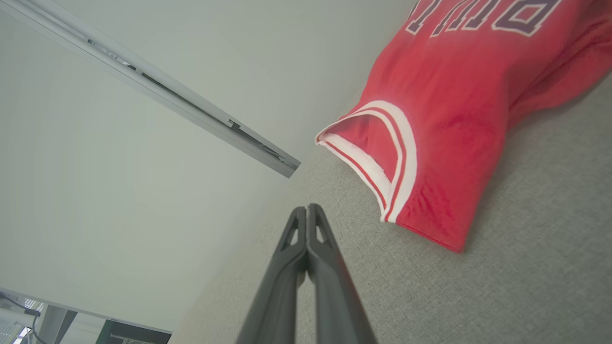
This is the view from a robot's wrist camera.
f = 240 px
**How far away from the viewer does pixel (538, 113) sit? I need it in cm. Number only.**
17.7

**How far away from the viewer does pixel (555, 36) sit? I need it in cm. Number only.**
16.1

**What's the depth of pixel (62, 198) in this frame? I need it in cm. Number only.**
76.6

**How far into the scene is pixel (400, 148), counting from the camera? I need it in cm. Number only.**
20.9

**How far apart, point to point, are pixel (538, 113) and pixel (144, 151)? I need it in cm. Number only.**
85.7

**What's the as-the-crow-flies distance from pixel (400, 148) to pixel (555, 36)? I need it in cm. Number only.**
12.3

